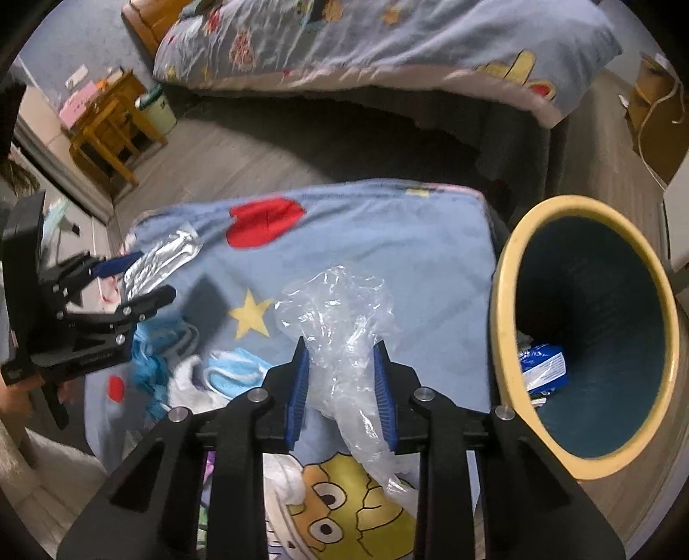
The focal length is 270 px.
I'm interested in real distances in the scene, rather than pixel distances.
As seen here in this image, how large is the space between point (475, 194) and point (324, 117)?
2.201 feet

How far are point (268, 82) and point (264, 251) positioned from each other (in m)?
0.58

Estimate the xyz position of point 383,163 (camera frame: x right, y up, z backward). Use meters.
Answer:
(0.102, 0.284, -0.588)

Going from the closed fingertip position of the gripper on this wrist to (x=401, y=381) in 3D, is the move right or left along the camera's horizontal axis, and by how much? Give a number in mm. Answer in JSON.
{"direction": "right", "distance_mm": 20}

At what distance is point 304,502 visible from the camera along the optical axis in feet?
0.51

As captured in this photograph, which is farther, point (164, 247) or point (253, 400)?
point (164, 247)

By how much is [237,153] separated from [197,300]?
0.69m

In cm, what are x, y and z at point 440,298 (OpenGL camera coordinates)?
(7.9, -1.3, -19.8)

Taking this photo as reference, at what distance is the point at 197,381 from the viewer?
18.3 cm

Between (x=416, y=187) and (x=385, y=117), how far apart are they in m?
0.57

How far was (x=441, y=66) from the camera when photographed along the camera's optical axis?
0.676 ft

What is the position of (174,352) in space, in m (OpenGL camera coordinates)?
(-0.168, -0.071, -0.223)

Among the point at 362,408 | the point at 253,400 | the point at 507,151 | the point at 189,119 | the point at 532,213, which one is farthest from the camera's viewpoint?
the point at 189,119

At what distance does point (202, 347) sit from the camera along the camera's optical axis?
0.23 meters

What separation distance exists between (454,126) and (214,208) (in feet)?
1.29

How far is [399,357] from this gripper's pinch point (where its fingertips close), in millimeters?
78

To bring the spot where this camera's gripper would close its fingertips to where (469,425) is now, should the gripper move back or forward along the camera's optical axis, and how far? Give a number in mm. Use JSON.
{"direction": "back", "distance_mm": 65}

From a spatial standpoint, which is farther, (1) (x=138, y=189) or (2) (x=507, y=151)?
(1) (x=138, y=189)

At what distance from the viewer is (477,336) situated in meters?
0.18

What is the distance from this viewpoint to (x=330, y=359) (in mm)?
112

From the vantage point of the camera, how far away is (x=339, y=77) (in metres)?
0.36

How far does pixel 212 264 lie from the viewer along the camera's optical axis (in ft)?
0.88

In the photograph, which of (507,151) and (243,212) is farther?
(507,151)

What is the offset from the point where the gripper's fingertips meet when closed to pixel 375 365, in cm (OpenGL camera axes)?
(1.3, 0.3, 2.8)

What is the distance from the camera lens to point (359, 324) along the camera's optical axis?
11.6 cm

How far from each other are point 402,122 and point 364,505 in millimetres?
805

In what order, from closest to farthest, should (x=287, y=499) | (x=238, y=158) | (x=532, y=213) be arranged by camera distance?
1. (x=287, y=499)
2. (x=532, y=213)
3. (x=238, y=158)
